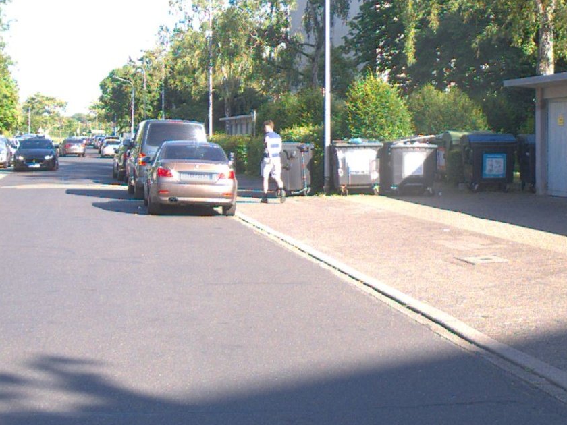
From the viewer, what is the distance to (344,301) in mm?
10996

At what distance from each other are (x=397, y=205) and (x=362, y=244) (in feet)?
25.0

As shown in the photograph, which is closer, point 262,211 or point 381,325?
point 381,325

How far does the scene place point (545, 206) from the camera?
907 inches

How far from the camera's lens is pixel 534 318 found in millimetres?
9741

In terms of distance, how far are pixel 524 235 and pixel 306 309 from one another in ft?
24.0

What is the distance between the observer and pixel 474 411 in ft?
21.7

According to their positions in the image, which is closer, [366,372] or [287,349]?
[366,372]

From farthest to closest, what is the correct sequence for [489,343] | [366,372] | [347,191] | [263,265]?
1. [347,191]
2. [263,265]
3. [489,343]
4. [366,372]

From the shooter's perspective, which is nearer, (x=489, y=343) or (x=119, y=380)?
(x=119, y=380)

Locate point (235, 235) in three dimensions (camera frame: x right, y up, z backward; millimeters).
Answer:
(-798, -353, -18236)

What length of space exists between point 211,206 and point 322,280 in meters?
10.4

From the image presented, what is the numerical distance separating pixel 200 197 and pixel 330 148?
6.51 metres

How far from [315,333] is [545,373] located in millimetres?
2071

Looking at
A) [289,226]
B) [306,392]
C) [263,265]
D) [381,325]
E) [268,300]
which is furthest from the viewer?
[289,226]

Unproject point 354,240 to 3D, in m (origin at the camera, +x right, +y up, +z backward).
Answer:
(1.09, -0.41, -16.89)

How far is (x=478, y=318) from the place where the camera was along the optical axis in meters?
9.92

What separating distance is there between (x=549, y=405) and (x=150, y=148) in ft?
68.9

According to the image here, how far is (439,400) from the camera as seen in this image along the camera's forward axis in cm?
677

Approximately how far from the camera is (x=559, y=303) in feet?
34.3

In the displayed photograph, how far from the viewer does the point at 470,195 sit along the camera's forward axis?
89.1 feet

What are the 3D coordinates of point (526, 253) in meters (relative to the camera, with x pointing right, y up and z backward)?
(3.19, -0.51, -14.38)

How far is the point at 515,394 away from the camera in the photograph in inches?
276
